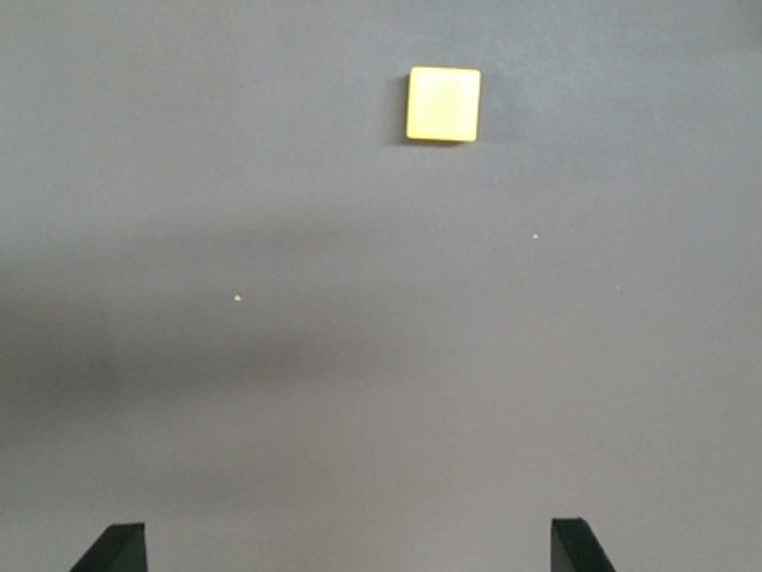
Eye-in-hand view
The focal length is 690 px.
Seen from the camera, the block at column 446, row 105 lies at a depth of 48.9 cm.
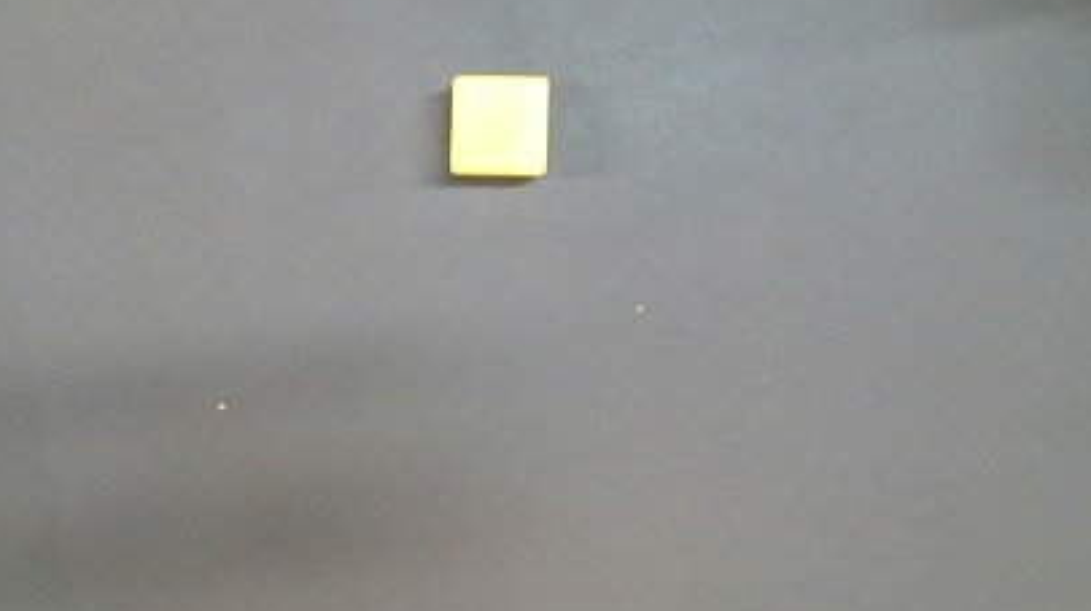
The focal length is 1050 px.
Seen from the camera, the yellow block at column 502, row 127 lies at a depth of 53.5 cm.
